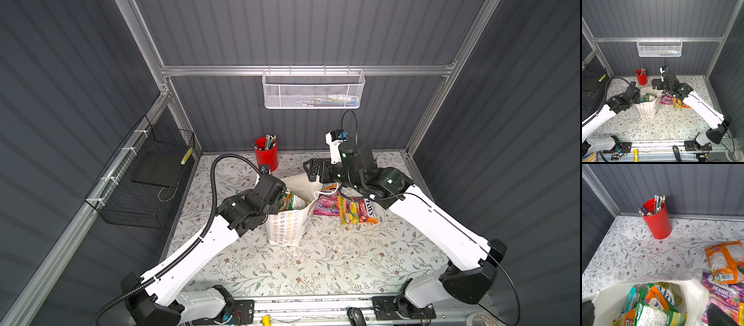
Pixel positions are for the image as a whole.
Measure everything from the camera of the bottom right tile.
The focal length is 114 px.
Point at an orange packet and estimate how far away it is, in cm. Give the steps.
Location: (729, 261)
Endpoints: (727, 242), (738, 282)
Span in pixels = sqrt((738 - 727)^2 + (282 - 242)^2) = 41 px
Physical span: about 14.3 cm
Depth = focal length * physical span / span in pixels = 114 * 14.3 / 41 = 39.8 cm
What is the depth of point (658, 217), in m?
0.459
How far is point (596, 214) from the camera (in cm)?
71.6
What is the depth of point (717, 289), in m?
0.358
